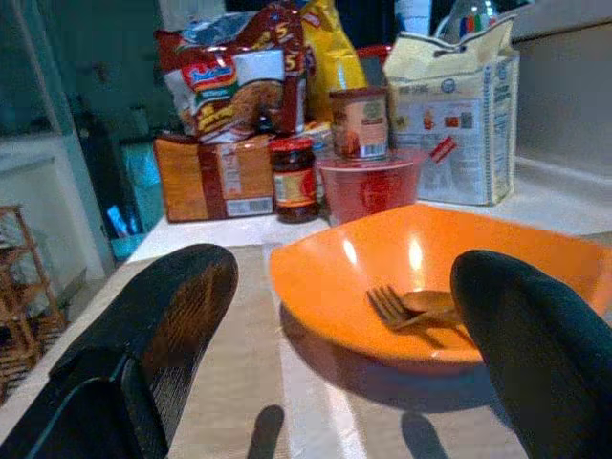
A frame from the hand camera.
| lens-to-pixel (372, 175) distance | 41.7 cm |
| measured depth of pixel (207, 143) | 53.3 cm |
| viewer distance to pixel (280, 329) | 29.1 cm |
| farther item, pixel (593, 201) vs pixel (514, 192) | Pixel (514, 192) |
